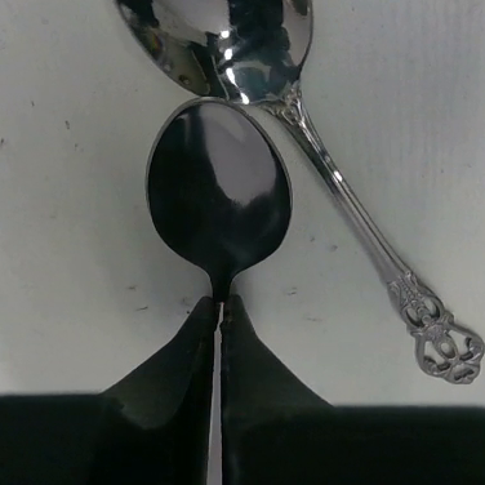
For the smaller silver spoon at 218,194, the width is 3.8 cm.
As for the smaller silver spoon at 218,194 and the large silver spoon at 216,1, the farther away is the smaller silver spoon.
